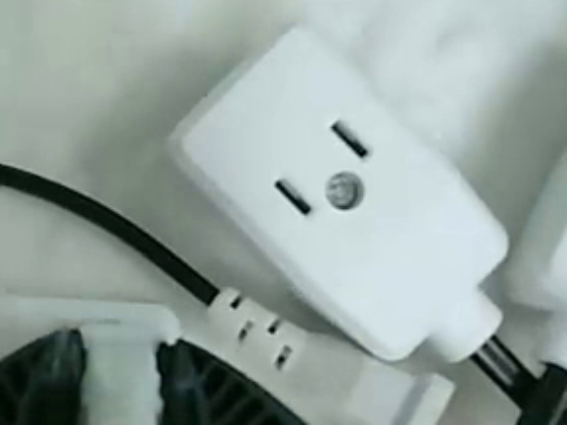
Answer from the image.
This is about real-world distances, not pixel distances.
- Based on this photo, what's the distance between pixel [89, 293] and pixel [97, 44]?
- About 4.3cm.
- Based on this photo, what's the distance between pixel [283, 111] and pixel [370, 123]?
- About 1.3cm.
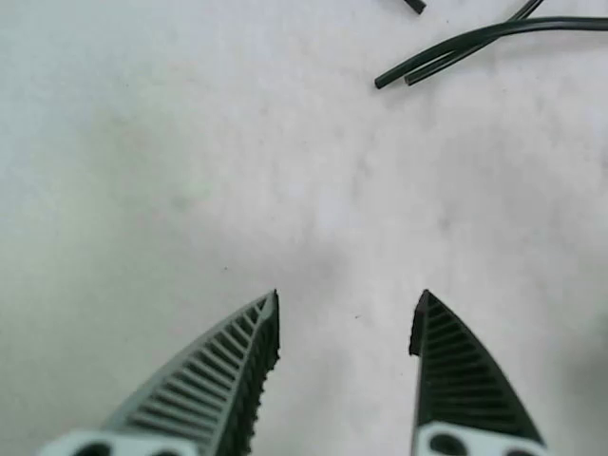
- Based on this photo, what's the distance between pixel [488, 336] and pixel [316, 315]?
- About 6.2cm.
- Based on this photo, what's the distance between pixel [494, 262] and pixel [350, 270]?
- About 5.2cm.
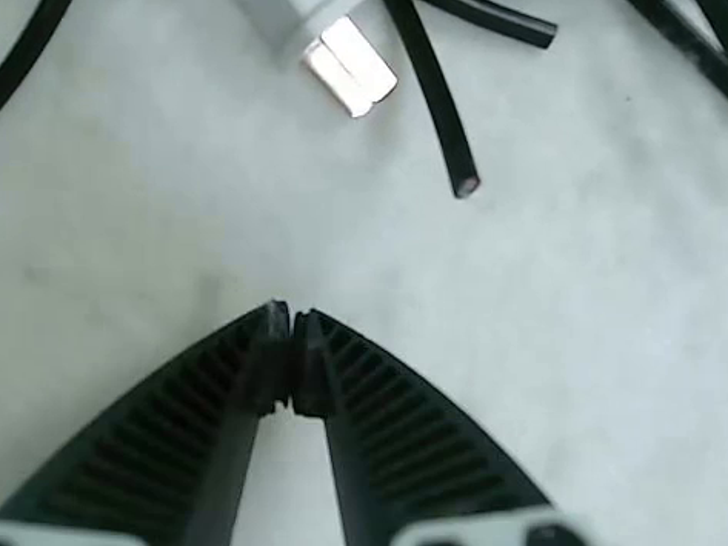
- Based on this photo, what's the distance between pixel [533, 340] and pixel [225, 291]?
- About 6.2cm.
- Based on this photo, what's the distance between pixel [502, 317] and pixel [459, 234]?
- About 1.9cm.
